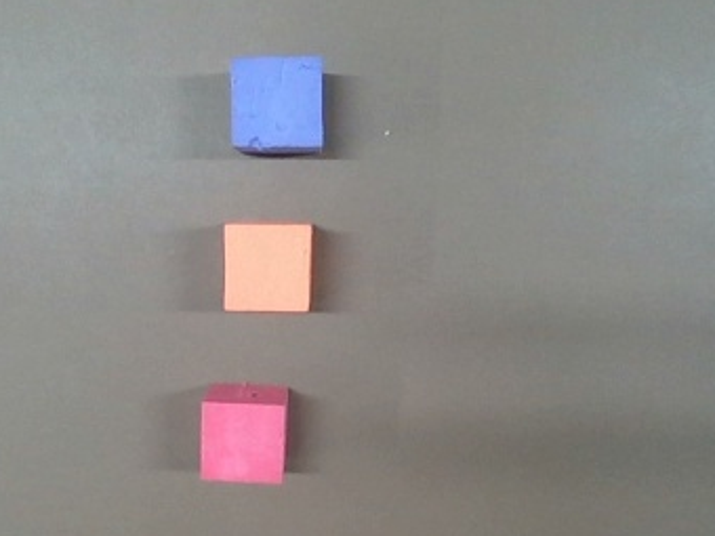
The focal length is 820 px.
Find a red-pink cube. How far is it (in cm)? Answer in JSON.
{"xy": [244, 436], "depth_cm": 59.1}
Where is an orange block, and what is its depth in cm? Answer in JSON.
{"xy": [268, 268], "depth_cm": 56.6}
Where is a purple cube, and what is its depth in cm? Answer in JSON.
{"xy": [276, 106], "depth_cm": 54.9}
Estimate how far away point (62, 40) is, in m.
0.60
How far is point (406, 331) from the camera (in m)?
0.63
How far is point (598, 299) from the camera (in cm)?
62.5
